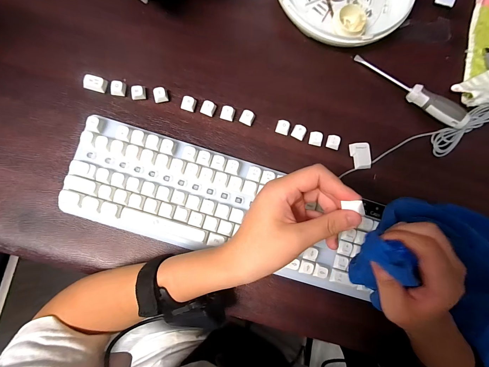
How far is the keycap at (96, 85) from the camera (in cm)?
32.4
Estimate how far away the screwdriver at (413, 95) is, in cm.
34.9
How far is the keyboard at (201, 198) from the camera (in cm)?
32.0
